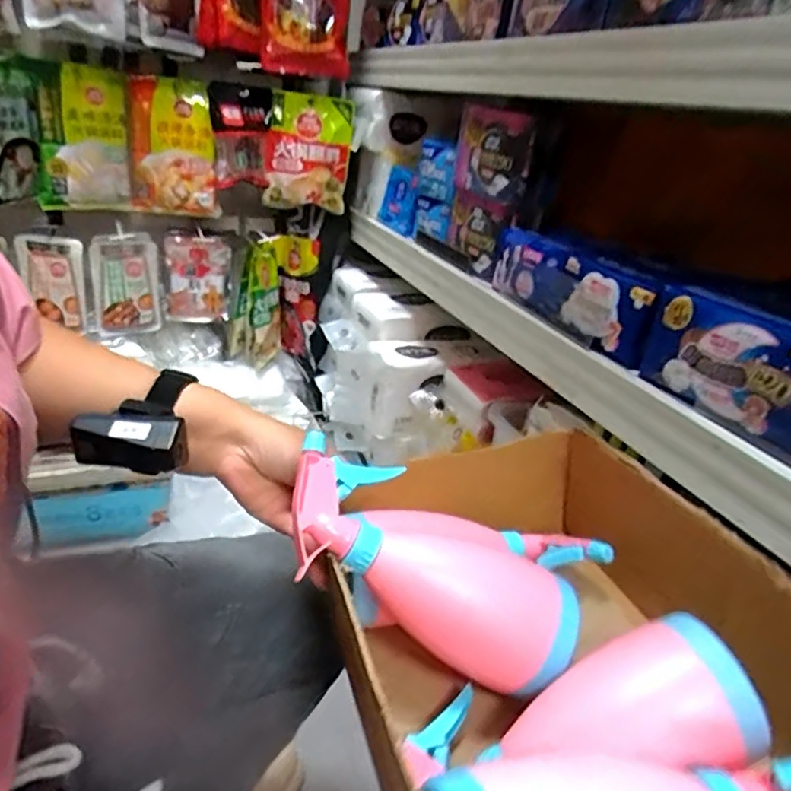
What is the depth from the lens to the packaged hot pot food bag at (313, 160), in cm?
114.6
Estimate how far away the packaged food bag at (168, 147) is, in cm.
107.7
